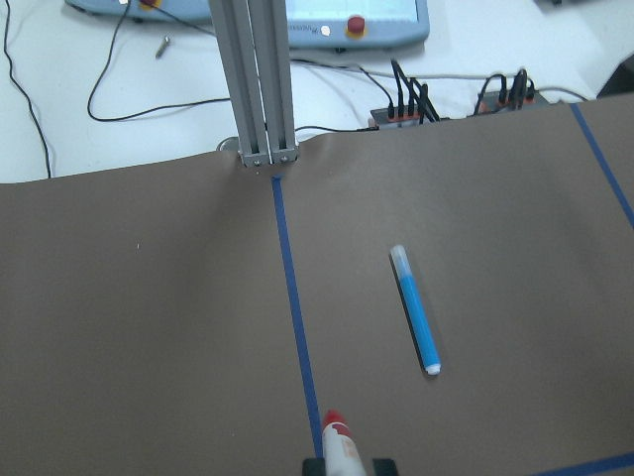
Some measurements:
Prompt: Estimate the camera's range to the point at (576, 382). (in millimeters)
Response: 455

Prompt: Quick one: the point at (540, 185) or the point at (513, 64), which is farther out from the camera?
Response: point at (513, 64)

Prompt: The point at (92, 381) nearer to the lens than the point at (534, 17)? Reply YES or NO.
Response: YES

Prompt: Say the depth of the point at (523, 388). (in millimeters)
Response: 449

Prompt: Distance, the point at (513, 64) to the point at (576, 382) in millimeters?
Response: 648

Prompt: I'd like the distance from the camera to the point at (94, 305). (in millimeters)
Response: 469

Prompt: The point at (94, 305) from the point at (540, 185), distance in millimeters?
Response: 544

